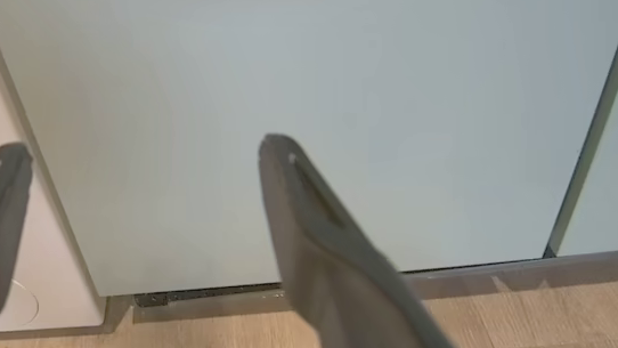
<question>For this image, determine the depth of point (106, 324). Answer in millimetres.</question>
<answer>606 mm</answer>
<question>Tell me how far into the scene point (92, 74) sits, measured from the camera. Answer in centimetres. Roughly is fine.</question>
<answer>36 cm</answer>
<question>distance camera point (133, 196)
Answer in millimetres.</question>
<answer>447 mm</answer>
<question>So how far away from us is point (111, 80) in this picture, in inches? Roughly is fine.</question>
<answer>14 in</answer>
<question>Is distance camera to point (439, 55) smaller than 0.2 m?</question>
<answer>No</answer>
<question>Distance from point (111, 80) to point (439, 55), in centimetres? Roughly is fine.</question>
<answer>22 cm</answer>
